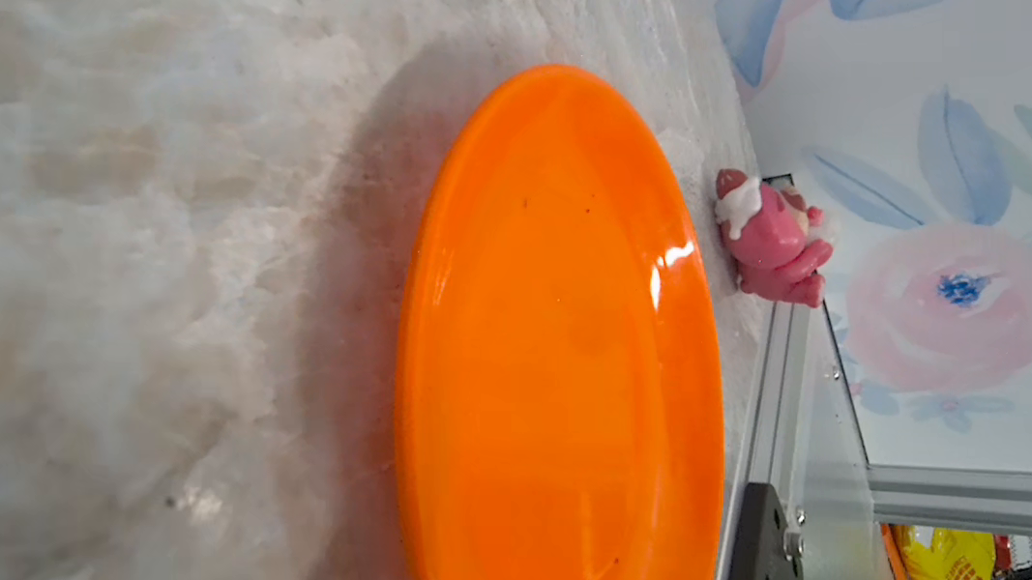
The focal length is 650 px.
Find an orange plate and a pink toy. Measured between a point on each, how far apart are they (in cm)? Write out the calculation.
Orange plate: pixel (555, 395), depth ~ 16.4 cm
Pink toy: pixel (772, 237), depth ~ 27.6 cm
Difference in the image plane ~ 11.6 cm
Depth difference = 27.6 - 16.4 = 11.2 cm
Total distance = sqrt(difference in the image plane**2 + depth difference**2) = sqrt(11.6**2 + 11.2**2) = 16.1 cm
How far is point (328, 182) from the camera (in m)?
0.120
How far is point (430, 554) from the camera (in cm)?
11.1
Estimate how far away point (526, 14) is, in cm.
18.3
